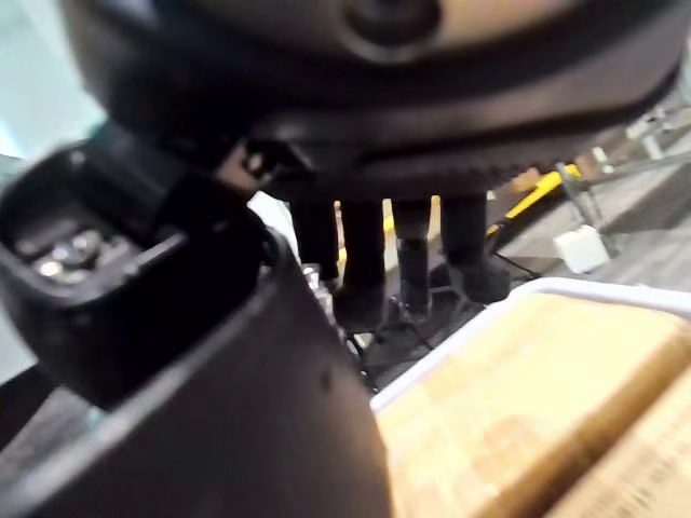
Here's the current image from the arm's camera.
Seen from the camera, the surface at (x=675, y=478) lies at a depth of 13.7cm.
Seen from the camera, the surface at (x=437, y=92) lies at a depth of 4.5cm.
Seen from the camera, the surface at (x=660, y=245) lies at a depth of 123.4cm.
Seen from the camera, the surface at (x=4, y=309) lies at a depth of 5.6cm.
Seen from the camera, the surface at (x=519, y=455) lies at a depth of 17.9cm.
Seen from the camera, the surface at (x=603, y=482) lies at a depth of 15.2cm.
